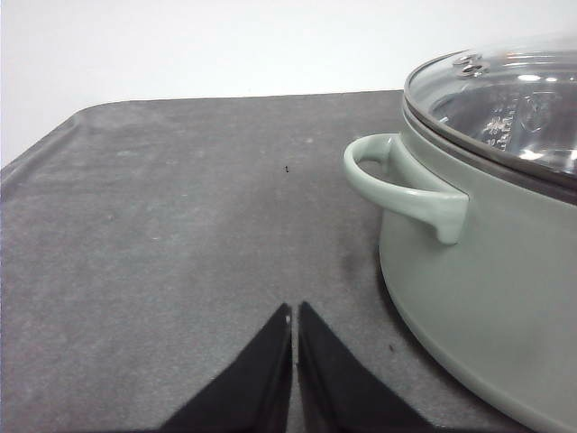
Prompt: Do you think the spot at (319, 189) or the spot at (163, 315) is closer to the camera?
A) the spot at (319, 189)
B) the spot at (163, 315)
Response: B

Prompt: What's farther from the viewpoint: the spot at (371, 411) or the spot at (530, 309)?
A) the spot at (371, 411)
B) the spot at (530, 309)
Response: B

Prompt: Give me the range from the camera to the spot at (468, 209).
A) 17cm
B) 26cm
Response: A

Prompt: Depth estimate for the spot at (198, 310), please.
A) 29cm
B) 13cm
C) 20cm
Response: A

Prompt: depth from camera for the spot at (50, 317)
A) 6cm
B) 17cm
C) 29cm
D) 10cm
Response: C

